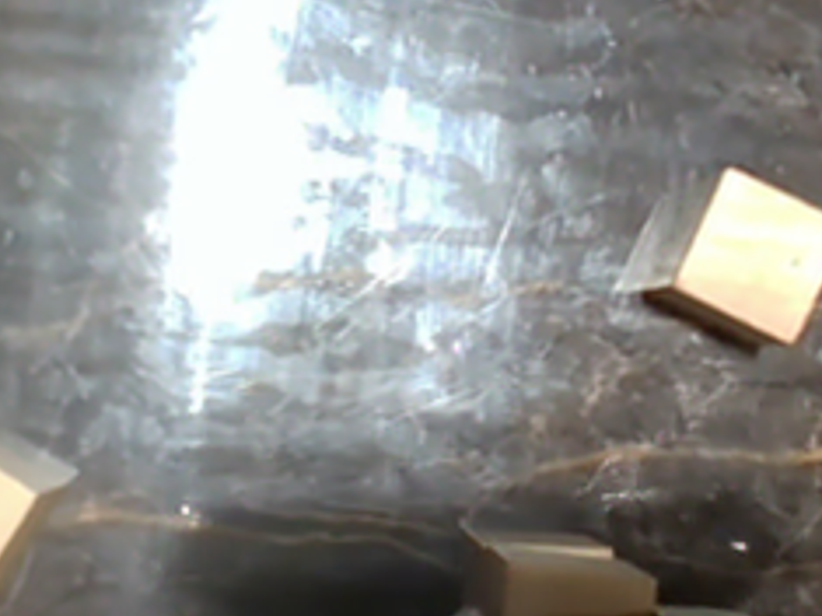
Input: Give me the width of the small tan block at pixel (x=736, y=253), please. A rough figure will do. Spell it out.
Output: two centimetres
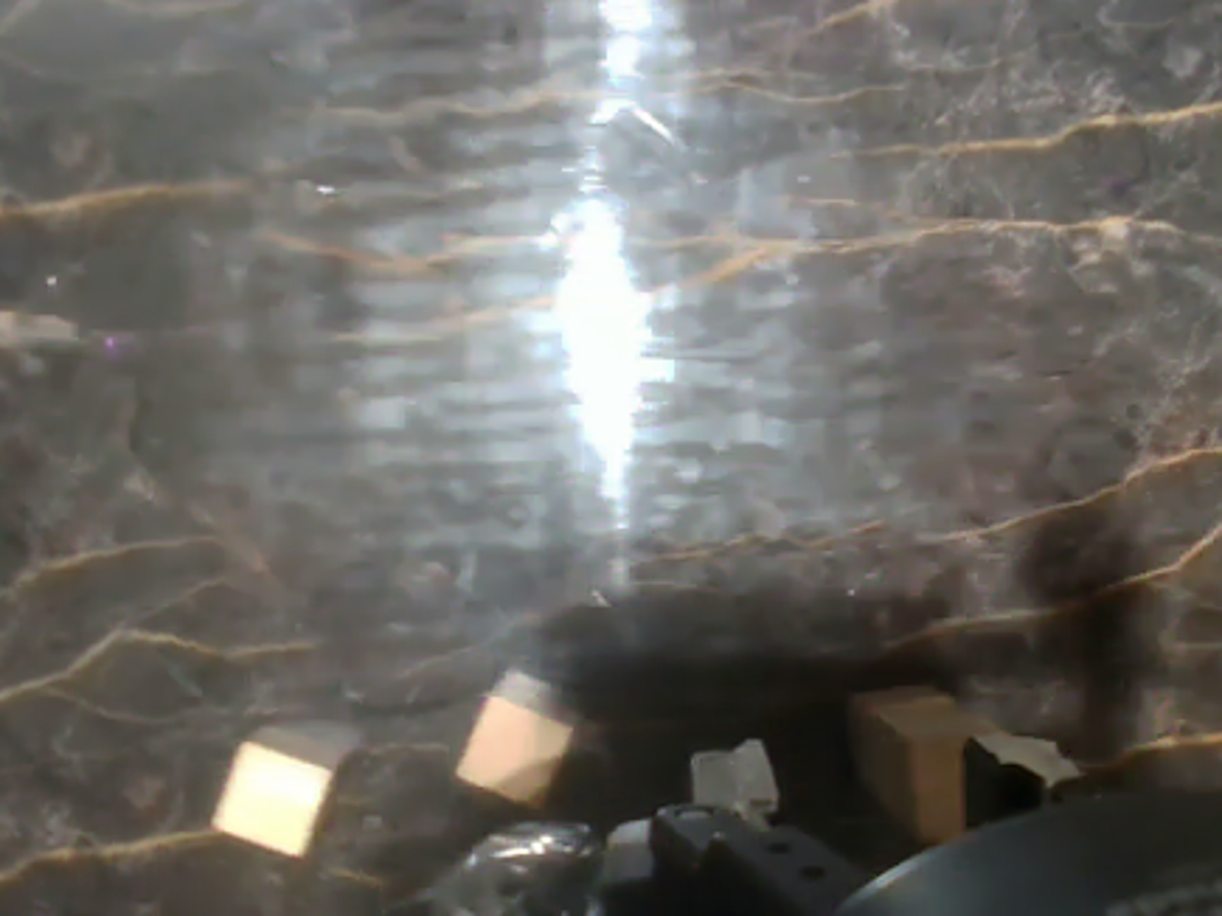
Input: Give me the width of the block at pixel (x=287, y=760), please. A rough figure will do. Spell it out.
Output: two centimetres
